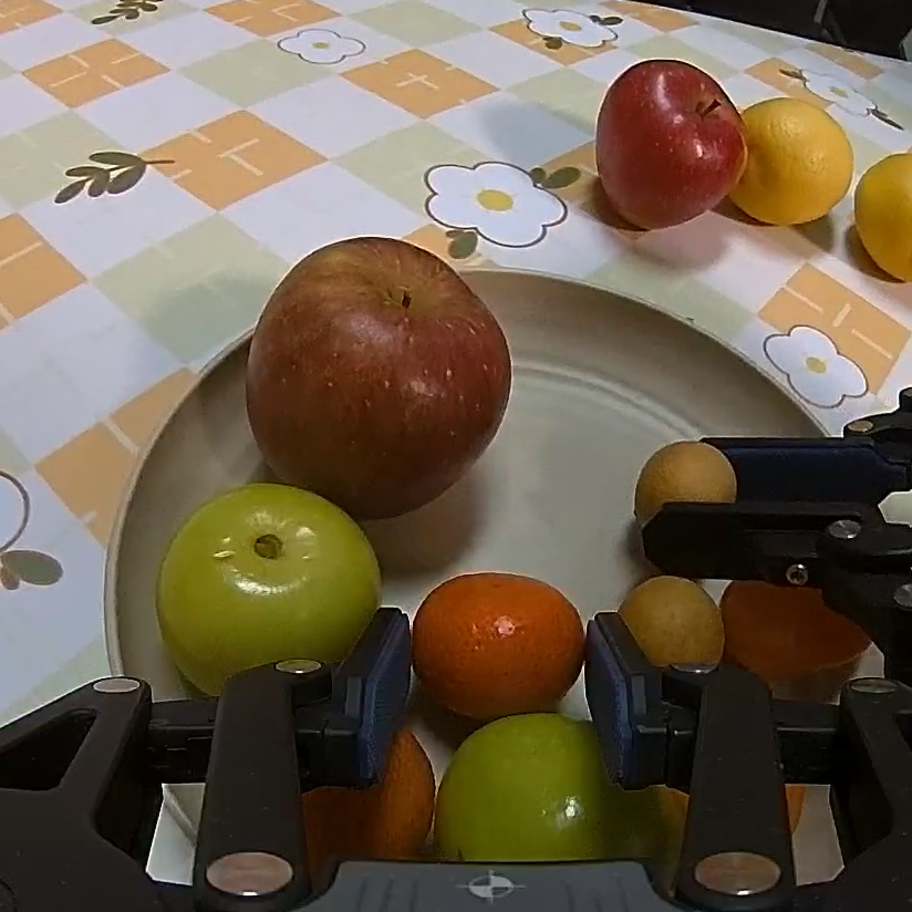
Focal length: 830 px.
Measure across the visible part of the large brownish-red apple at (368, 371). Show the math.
Real size ≈ 5.8 cm
Edges: (261, 317), (493, 435)
Size in the image = √((493 - 261)² + (435 - 317)²) = 260 px
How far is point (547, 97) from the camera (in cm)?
37.4
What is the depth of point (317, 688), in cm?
10.9
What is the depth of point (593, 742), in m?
0.135
